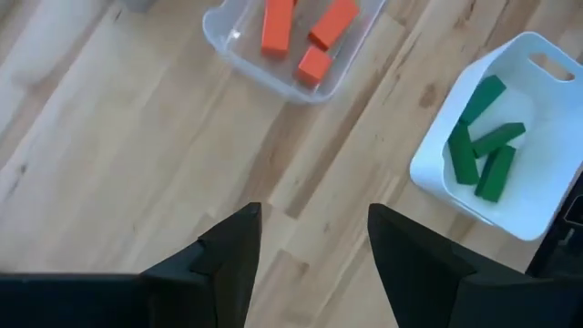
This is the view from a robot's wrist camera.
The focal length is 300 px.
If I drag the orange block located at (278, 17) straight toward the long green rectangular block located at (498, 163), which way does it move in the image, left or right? right
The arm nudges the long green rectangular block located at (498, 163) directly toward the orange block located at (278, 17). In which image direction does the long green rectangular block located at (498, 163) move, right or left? left
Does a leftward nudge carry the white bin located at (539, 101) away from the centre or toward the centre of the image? toward the centre
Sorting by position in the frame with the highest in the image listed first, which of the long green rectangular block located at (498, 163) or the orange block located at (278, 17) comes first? the orange block
